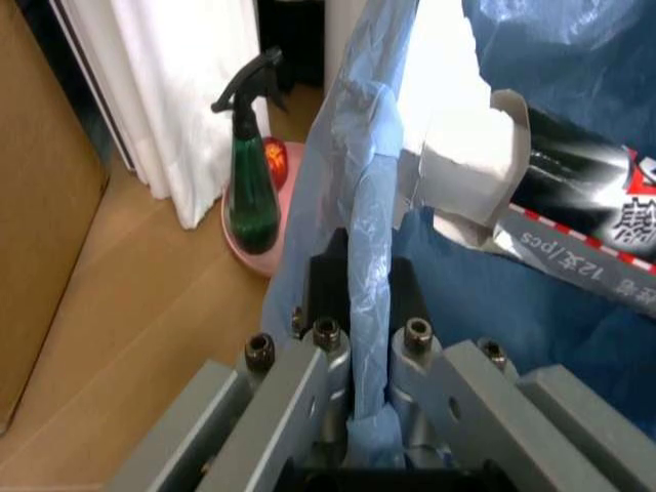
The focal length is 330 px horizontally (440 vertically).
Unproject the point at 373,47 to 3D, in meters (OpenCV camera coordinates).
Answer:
(0.017, -0.051, 0.112)

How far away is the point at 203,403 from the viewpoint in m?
0.074

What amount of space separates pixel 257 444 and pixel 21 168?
0.511 metres

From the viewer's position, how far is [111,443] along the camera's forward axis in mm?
407

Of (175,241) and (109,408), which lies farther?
(175,241)

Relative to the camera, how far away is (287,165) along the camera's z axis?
544 millimetres

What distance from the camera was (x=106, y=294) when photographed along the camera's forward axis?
489 millimetres

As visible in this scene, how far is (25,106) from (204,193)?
0.227 metres

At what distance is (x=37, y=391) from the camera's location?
1.406 feet

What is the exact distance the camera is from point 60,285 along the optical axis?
47.6cm

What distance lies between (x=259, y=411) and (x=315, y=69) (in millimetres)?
709

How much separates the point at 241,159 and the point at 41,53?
283mm

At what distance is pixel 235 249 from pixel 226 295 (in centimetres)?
5.4

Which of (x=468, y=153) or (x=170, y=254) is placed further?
(x=170, y=254)

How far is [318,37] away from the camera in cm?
69.2

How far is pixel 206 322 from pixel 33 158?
0.888 ft

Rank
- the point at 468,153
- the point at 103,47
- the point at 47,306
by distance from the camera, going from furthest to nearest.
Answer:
the point at 47,306
the point at 103,47
the point at 468,153

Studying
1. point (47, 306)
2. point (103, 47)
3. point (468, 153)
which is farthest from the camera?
point (47, 306)

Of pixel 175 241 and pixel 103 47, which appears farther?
pixel 175 241

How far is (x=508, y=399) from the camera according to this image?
2.55 inches

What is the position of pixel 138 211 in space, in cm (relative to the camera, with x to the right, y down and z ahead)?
(-31.5, -4.3, 55.3)

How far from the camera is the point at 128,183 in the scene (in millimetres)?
577

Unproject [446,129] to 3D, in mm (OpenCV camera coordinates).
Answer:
(38, -27, 102)
